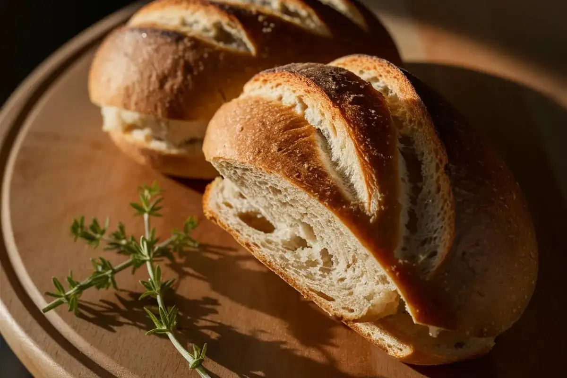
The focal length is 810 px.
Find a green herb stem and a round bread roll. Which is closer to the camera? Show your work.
Green herb stem: at (87, 285), depth ≈ 27.6 cm
Round bread roll: at (376, 204), depth ≈ 23.8 cm
Depths: 23.8 < 27.6
Closer to the camera: round bread roll
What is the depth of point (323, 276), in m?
0.27
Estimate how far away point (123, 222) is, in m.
0.31
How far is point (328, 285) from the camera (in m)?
0.26
